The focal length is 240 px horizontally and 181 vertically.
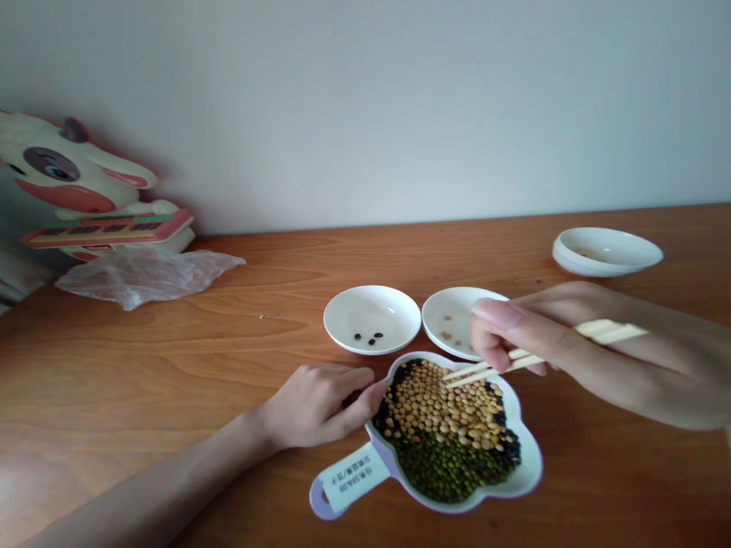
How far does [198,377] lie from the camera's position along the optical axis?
11.10 inches

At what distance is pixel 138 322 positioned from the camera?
355 millimetres

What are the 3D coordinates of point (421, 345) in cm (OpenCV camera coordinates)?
(6.6, 11.2, 28.5)

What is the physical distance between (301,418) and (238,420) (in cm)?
7.0

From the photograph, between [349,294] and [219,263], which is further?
[219,263]

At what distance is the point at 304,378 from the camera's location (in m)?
0.235

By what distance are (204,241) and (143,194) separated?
150 millimetres

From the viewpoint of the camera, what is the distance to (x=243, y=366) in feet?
0.963

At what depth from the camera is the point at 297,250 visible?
481 mm

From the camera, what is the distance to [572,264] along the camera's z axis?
38.0 cm

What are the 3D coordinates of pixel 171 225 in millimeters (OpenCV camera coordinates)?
(-358, -119, 413)

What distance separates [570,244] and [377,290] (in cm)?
35.6

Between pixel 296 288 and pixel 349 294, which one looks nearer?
pixel 349 294

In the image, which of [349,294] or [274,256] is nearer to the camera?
[349,294]

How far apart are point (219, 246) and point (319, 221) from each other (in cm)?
70.5

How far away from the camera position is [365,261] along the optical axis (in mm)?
443

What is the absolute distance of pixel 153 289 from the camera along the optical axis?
0.382 metres

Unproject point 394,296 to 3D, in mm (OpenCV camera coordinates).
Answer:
(38, 39, 318)

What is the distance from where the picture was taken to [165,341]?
32.2cm

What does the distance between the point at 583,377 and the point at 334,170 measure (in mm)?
1242

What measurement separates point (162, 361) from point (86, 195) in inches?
16.17
